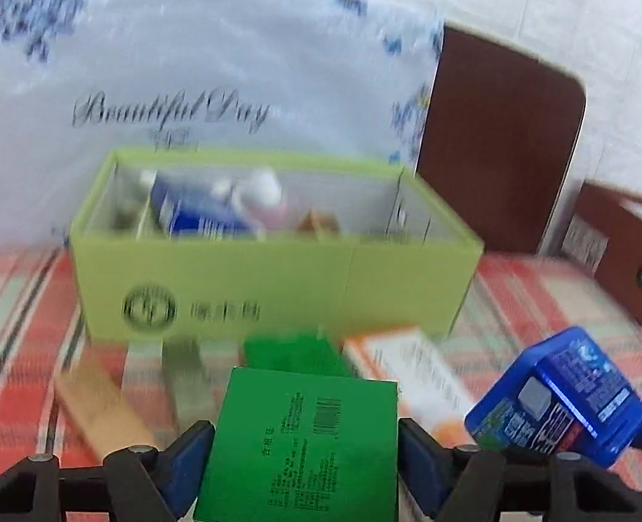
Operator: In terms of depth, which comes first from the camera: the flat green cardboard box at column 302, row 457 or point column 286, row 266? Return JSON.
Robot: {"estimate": "flat green cardboard box at column 302, row 457"}
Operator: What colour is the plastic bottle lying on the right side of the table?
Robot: Blue
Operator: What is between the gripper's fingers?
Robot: A green box with printed text
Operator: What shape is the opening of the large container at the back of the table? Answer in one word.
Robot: Rectangular
